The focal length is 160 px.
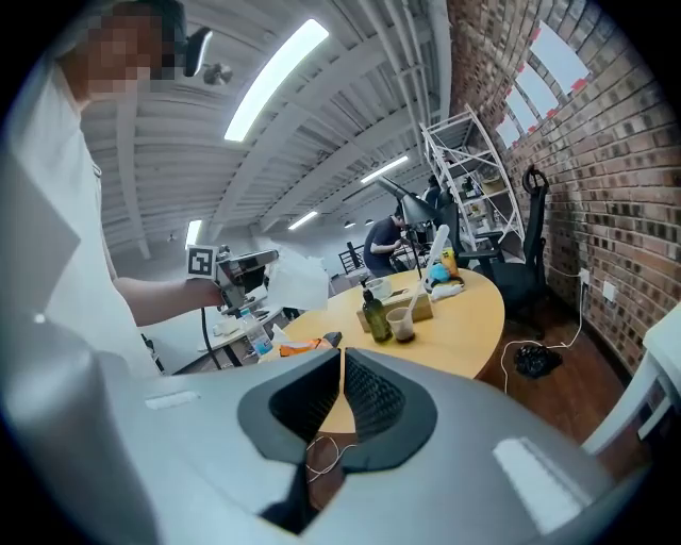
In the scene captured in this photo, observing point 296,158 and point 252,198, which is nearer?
point 296,158

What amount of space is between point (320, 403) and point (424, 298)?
453 millimetres

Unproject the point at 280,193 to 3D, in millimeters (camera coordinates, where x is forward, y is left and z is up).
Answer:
(3798, 1596, 2003)

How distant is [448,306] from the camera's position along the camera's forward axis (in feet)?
1.493

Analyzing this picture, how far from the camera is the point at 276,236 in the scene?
4.867 meters

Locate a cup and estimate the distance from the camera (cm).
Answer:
(403, 321), 38.0 cm

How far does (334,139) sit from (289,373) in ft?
11.790

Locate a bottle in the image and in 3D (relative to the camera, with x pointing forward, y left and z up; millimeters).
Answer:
[372, 315], at (430, -87, -127)

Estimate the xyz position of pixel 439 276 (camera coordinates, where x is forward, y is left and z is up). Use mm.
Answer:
(632, -429, -28)

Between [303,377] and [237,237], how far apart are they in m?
5.353

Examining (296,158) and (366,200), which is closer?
(296,158)

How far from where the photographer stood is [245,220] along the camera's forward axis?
169.25 inches

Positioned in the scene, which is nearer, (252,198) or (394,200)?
(252,198)

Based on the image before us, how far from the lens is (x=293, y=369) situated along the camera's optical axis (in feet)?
0.235

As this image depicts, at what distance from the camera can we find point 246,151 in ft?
6.449

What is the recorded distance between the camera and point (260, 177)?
9.073 feet

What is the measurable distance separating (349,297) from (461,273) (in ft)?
2.079

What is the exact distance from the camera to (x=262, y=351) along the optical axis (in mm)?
498

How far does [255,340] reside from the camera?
0.497m
